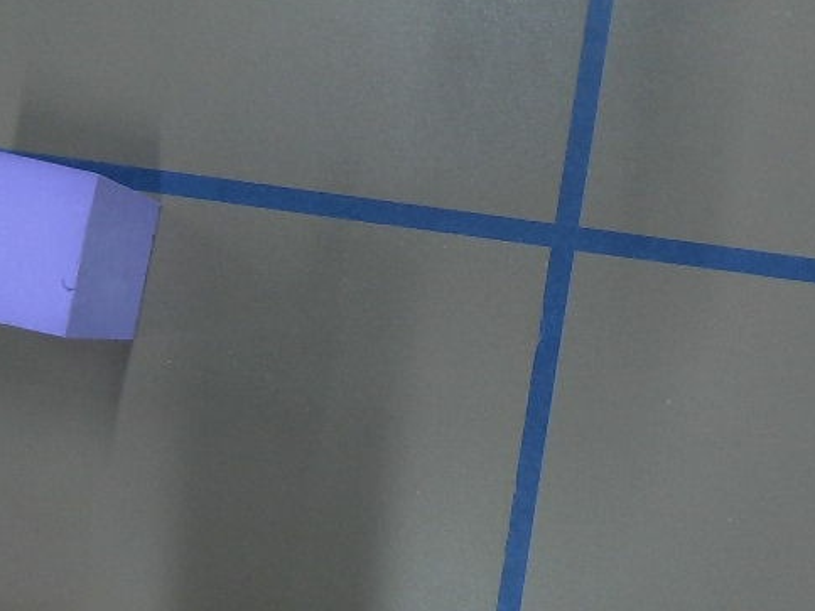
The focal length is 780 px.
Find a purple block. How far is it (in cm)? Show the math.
Pixel: (32, 243)
Opposite edges: (17, 325), (52, 165)
Span in pixels = √((52 − 17)² + (325 − 165)²) = 164 px
Real span ≈ 5.9 cm
Distance = focal length × real span / span in pixels = 780 × 5.9 / 164 = 28.1 cm
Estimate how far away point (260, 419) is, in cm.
33.7
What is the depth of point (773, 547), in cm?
32.9
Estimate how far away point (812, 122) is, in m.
0.327
